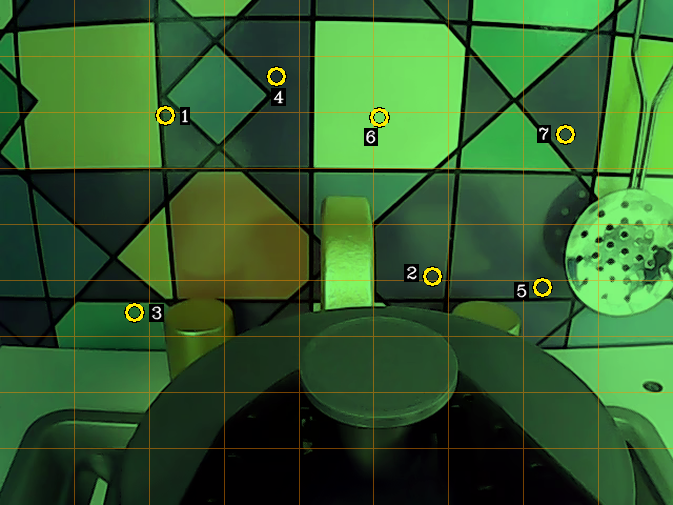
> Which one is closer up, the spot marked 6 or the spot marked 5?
the spot marked 6
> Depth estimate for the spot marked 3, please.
about 275 millimetres
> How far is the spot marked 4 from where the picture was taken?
about 235 millimetres
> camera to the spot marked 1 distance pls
about 238 millimetres
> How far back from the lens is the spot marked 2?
about 277 millimetres
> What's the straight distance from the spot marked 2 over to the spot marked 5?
about 48 millimetres
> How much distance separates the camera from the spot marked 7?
about 255 millimetres
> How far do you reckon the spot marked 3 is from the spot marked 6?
about 126 millimetres
